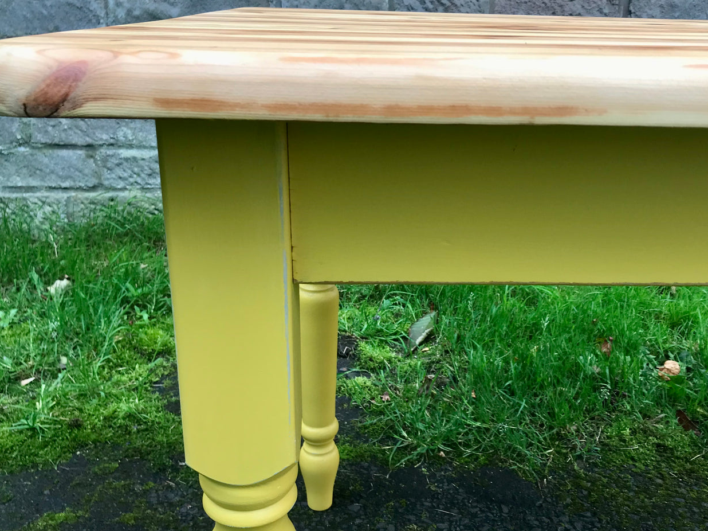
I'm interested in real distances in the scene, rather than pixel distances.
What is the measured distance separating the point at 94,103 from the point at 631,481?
132 cm

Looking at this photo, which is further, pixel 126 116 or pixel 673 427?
pixel 673 427

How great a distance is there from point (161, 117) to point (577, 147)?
0.26 m

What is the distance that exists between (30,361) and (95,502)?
1.92 feet

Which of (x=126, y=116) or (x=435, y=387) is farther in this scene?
(x=435, y=387)

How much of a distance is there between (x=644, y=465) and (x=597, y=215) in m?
1.14

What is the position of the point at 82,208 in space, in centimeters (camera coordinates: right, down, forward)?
(-95, -20, 247)

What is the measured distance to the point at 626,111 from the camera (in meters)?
0.38

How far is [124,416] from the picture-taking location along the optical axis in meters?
1.58

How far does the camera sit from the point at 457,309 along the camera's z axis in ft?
6.37

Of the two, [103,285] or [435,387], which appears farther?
[103,285]

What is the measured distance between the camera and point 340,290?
216 cm

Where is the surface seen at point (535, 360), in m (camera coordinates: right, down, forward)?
(0.43, 0.22, 1.63)

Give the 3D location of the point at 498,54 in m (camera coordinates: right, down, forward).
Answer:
(0.08, -0.12, 0.40)

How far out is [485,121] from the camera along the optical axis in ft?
1.25

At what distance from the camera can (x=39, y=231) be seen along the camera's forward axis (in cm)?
240

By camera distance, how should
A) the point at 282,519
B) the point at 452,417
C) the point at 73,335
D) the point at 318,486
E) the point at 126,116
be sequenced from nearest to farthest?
the point at 126,116 < the point at 282,519 < the point at 318,486 < the point at 452,417 < the point at 73,335

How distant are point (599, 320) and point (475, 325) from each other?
32 cm

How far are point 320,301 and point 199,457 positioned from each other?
56 centimetres

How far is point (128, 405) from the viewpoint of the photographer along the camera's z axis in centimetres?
160

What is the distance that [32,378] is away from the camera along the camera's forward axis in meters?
1.70

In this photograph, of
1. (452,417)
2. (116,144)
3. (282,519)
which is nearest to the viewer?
(282,519)

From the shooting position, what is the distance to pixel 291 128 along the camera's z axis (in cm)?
45
